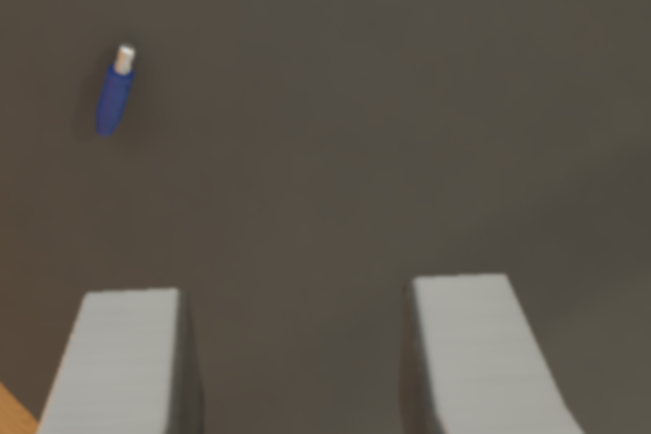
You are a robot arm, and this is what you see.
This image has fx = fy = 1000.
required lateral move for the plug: left
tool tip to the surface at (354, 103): 28.2cm
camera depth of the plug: 36.3cm
